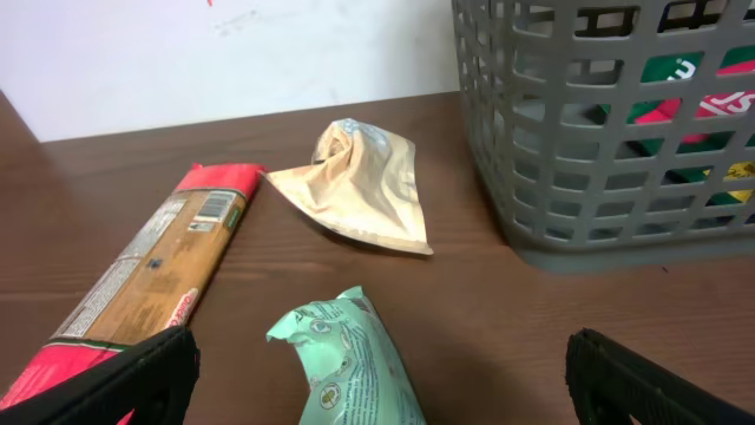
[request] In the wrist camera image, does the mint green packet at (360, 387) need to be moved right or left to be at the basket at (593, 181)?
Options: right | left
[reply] right
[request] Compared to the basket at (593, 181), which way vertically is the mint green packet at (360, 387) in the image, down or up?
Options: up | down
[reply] down
